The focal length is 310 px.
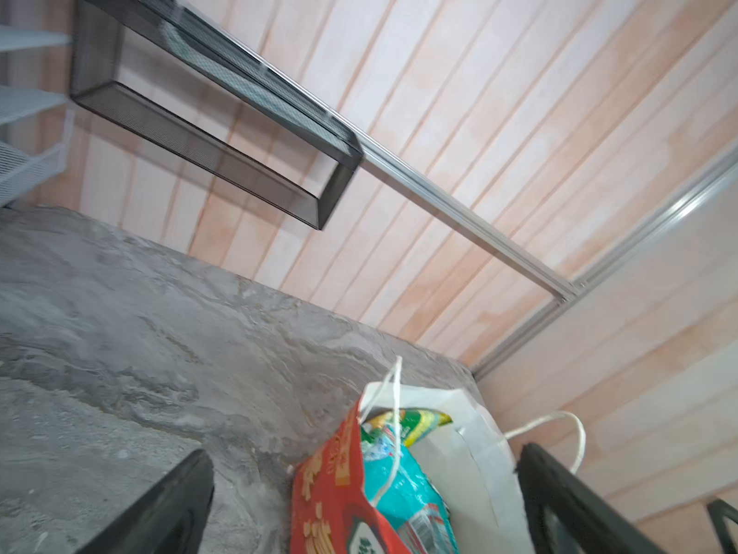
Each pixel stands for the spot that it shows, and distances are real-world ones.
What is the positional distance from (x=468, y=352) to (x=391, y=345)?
30.7cm

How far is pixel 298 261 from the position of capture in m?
0.703

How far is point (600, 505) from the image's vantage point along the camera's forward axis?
0.067 m

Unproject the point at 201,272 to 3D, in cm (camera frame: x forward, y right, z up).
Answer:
(63.5, -34.5, 0.8)

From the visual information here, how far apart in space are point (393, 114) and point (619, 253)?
0.685 meters

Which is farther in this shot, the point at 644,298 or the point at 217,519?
the point at 644,298

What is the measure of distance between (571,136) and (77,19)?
78.2 cm

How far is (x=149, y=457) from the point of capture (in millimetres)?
379

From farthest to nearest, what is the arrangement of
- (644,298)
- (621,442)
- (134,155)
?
(644,298), (621,442), (134,155)

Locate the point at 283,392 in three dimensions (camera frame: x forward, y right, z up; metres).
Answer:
(0.552, -0.154, -0.196)

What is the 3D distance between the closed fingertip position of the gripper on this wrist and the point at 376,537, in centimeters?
18.5

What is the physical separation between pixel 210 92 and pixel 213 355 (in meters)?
0.403

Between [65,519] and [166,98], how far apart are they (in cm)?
53.0

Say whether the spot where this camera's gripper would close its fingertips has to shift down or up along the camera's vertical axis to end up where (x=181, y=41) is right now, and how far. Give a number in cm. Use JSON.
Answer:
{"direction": "up", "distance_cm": 30.5}

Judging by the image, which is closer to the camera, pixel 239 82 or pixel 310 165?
pixel 239 82

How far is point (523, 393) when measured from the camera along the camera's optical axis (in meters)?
0.910

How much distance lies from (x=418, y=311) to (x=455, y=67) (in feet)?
1.743

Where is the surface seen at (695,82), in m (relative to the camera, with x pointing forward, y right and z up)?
(0.616, 0.629, 0.348)

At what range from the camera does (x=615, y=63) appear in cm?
58.0

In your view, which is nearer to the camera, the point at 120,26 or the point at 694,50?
the point at 120,26

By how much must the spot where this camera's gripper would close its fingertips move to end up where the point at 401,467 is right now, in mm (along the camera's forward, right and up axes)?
(221, 36, -129)

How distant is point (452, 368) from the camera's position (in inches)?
37.50

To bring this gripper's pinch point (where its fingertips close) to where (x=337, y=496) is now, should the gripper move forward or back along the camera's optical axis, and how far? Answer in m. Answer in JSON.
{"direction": "forward", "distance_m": 0.179}

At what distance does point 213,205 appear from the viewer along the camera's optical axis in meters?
0.602

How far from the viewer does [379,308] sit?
823 mm

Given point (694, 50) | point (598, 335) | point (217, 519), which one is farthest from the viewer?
point (598, 335)

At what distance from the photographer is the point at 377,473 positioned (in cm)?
31.4
